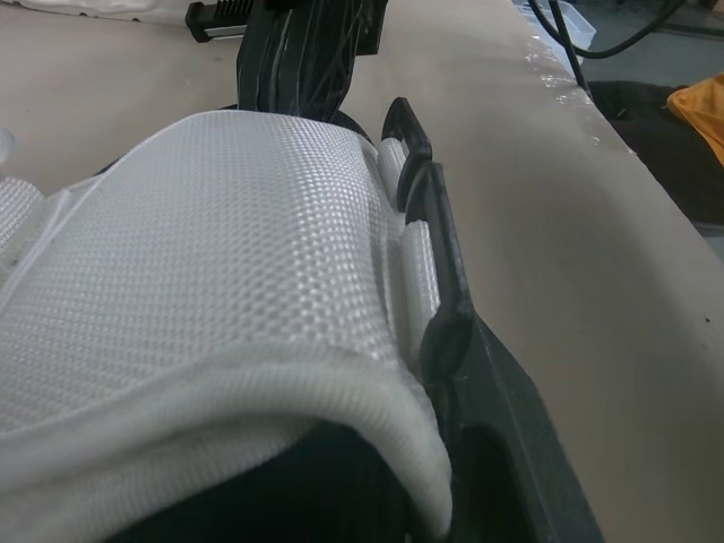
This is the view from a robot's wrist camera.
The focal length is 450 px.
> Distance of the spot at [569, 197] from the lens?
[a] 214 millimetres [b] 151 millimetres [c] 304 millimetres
[a]
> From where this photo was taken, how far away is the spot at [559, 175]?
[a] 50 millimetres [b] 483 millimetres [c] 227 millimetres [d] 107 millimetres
[c]
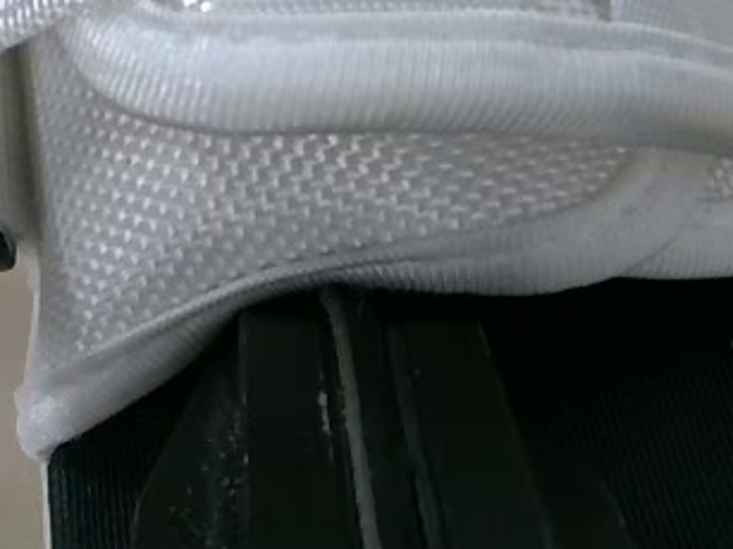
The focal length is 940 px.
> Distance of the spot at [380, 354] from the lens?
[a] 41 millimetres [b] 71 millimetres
[b]
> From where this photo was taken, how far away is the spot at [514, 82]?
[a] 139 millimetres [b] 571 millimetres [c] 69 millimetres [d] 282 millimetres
[c]
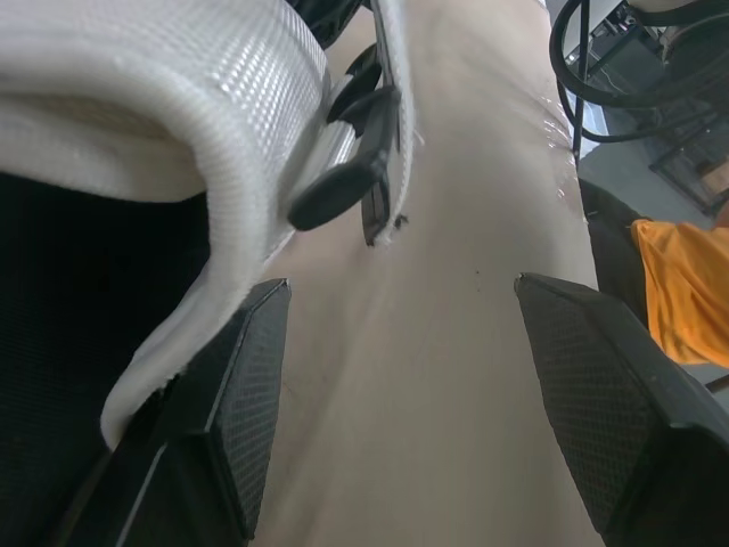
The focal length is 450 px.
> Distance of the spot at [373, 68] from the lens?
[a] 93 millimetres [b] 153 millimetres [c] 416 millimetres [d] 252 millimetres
[a]
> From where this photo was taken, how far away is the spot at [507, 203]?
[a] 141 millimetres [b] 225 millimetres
[b]
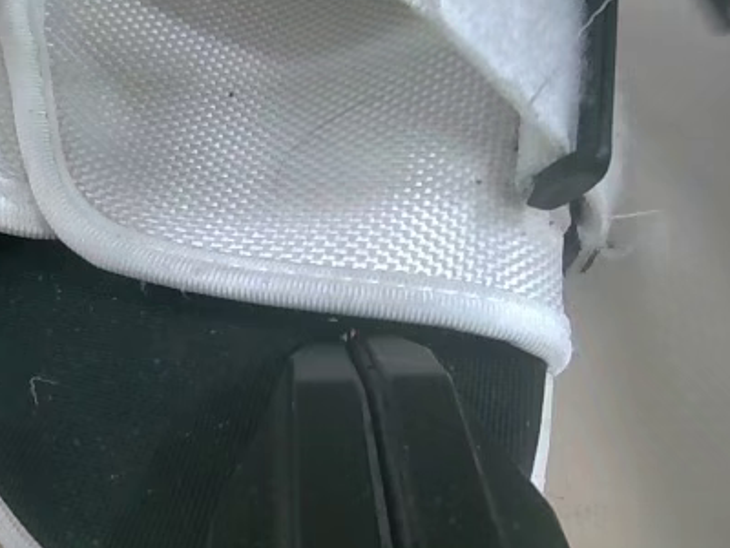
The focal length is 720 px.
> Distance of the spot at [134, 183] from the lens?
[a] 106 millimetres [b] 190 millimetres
[a]
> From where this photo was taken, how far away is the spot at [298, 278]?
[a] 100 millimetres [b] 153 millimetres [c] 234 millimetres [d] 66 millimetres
[a]
